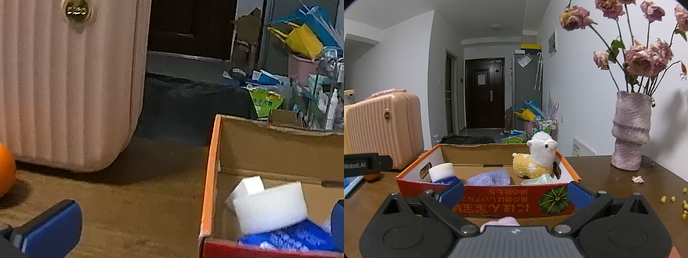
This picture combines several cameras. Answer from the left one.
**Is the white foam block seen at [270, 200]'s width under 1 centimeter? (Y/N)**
N

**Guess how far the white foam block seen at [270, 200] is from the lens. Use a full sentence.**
The white foam block seen at [270, 200] lies at roughly 29.9 centimeters from the camera.

